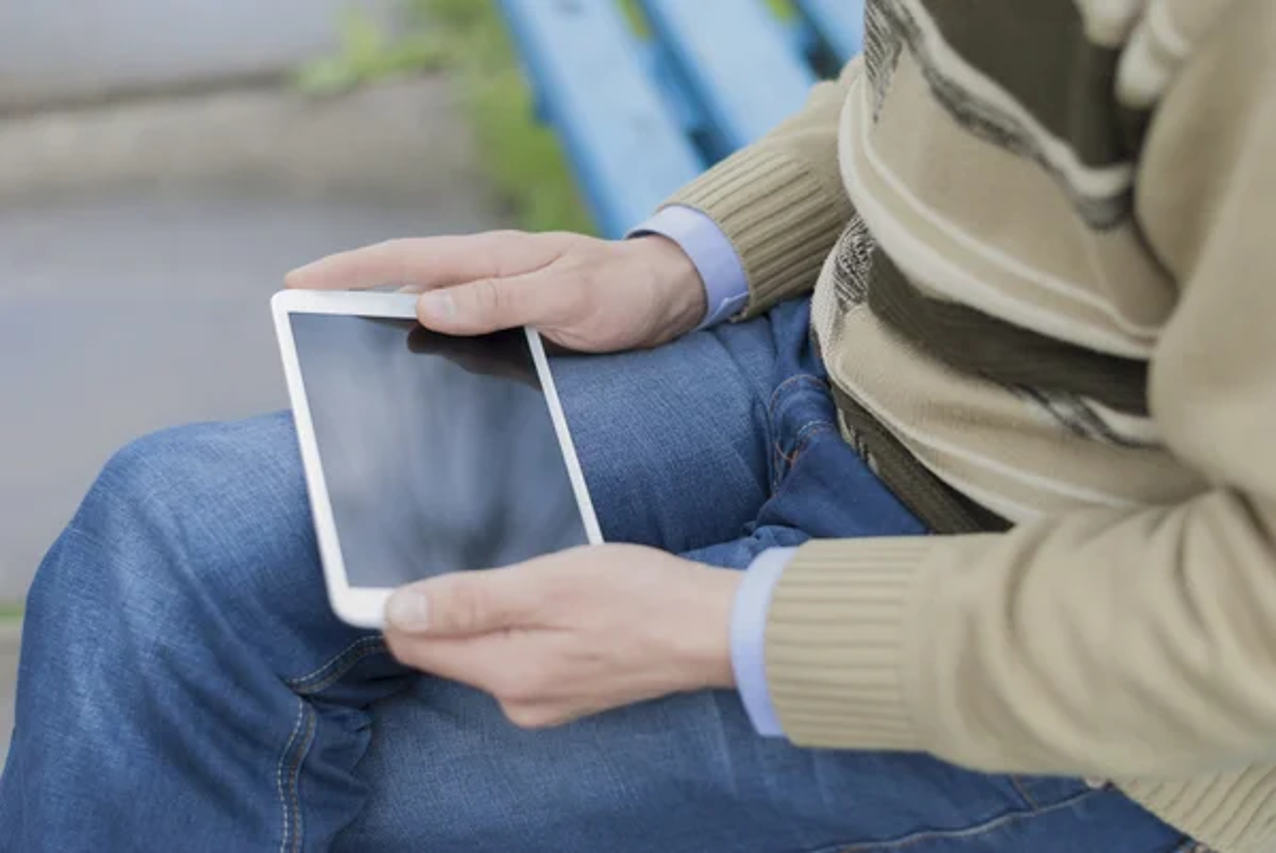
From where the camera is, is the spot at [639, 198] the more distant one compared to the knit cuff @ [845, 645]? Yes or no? Yes
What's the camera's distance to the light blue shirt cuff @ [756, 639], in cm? Approx. 108.5 centimetres
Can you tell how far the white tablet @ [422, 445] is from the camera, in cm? Approx. 122.2 centimetres
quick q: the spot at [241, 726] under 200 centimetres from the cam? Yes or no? Yes
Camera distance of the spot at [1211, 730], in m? Approx. 1.004 metres
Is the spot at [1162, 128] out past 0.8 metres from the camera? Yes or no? Yes
